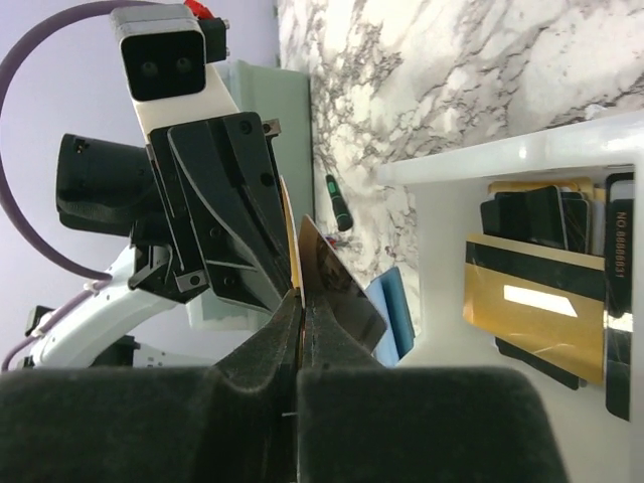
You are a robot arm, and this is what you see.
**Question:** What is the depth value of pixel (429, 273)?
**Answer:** 24 centimeters.

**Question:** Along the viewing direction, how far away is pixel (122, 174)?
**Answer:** 27 centimeters.

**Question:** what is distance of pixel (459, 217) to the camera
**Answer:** 25 centimeters.

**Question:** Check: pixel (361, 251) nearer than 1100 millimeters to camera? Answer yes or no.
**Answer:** Yes.

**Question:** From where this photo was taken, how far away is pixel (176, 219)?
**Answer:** 23 centimeters.

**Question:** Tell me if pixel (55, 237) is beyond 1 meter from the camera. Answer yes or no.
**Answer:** No.

